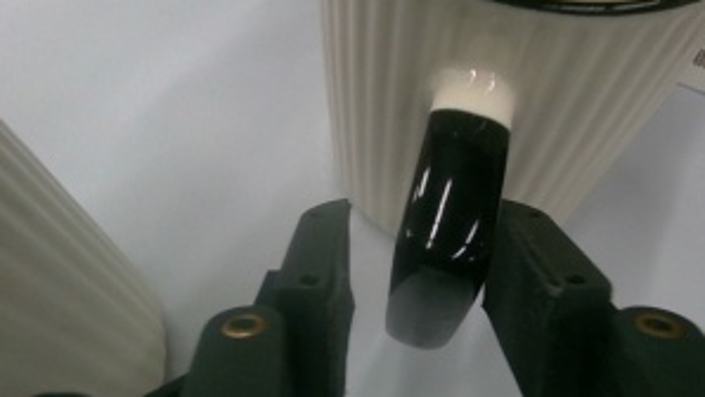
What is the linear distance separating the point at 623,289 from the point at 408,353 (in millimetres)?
70

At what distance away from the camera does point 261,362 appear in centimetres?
6.3

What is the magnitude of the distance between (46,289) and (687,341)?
95 mm

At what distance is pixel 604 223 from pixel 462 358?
0.067m

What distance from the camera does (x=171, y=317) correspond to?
0.150 metres

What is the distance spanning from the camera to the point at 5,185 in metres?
0.078

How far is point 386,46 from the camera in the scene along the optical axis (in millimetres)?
97

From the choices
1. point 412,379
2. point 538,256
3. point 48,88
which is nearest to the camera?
point 538,256

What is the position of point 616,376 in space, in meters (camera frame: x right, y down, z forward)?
(0.034, 0.023, 0.064)

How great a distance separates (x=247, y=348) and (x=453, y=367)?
0.300 feet

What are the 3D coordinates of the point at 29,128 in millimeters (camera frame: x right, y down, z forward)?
(-115, -25, 186)

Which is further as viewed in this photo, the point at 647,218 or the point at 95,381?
the point at 647,218

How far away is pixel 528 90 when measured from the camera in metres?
0.091

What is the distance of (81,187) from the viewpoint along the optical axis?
0.567ft

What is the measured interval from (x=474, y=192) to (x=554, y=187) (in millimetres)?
47

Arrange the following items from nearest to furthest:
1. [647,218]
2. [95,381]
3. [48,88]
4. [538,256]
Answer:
[538,256]
[95,381]
[647,218]
[48,88]

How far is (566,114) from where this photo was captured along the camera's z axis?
0.095 meters

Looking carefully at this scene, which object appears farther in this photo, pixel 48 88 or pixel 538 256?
pixel 48 88

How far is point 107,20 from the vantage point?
0.214 meters

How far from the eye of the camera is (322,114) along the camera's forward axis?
0.189 meters

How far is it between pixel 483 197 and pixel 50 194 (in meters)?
0.076

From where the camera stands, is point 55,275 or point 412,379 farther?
point 412,379

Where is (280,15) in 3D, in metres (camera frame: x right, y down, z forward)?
(-0.030, -0.076, 0.216)
